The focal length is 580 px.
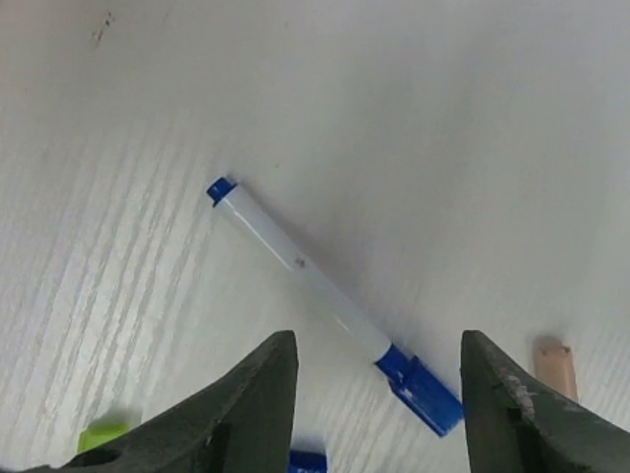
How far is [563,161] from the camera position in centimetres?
17.6

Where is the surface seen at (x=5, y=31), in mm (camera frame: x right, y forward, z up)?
(-83, 169, 55)

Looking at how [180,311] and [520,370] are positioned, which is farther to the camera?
[180,311]

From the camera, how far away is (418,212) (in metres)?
0.177

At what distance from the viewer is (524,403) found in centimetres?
9.1

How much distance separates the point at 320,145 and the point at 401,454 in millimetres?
104

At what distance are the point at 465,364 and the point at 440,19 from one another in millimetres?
103

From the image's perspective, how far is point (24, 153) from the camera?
172 millimetres

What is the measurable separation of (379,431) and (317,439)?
0.020 meters

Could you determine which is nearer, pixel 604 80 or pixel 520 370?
pixel 520 370

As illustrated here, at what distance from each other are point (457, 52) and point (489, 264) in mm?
66

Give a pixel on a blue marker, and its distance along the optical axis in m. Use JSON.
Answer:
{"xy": [312, 279], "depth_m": 0.176}

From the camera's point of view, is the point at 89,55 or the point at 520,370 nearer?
the point at 520,370

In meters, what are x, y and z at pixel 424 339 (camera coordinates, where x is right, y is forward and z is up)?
(0.035, 0.182, -0.033)

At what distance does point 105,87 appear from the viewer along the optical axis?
17.1 cm

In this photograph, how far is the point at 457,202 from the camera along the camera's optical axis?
177mm

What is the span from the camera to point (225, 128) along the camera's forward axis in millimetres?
173

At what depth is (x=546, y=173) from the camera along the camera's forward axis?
0.579 ft
